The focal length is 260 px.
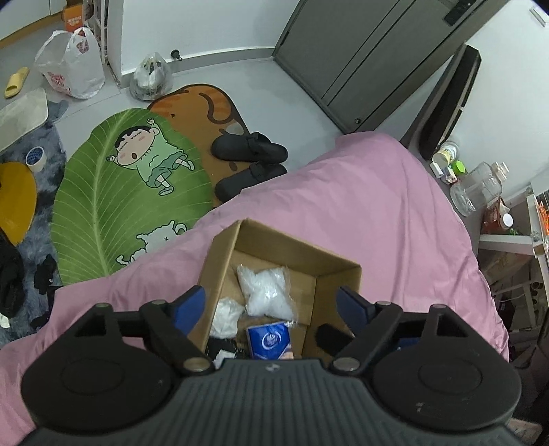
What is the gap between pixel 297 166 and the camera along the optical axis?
1.056 m

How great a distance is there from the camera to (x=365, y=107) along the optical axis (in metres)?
1.100

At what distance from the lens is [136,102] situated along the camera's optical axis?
34.12 inches

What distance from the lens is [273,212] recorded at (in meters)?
0.378

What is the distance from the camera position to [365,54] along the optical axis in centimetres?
93.2

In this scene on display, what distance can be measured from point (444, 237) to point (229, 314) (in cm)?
52.6

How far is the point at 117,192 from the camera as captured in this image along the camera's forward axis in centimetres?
72.4

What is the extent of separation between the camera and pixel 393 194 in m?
0.485

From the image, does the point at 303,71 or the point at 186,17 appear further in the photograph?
the point at 303,71

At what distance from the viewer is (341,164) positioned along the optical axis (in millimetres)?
470

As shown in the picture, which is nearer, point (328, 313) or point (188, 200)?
point (328, 313)

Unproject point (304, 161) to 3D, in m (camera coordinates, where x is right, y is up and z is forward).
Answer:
(0.142, 0.294, 1.081)

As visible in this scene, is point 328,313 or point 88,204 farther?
point 88,204

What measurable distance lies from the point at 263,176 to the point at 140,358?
89.1 cm

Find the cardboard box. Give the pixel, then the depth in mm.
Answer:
[220, 261], 240 mm

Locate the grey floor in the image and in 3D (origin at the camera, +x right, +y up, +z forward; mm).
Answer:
[220, 72], at (-263, 797, 1106)

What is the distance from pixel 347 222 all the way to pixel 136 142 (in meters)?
0.797

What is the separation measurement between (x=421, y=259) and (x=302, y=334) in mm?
308

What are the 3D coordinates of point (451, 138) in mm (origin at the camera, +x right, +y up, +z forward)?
(765, 387, 840)
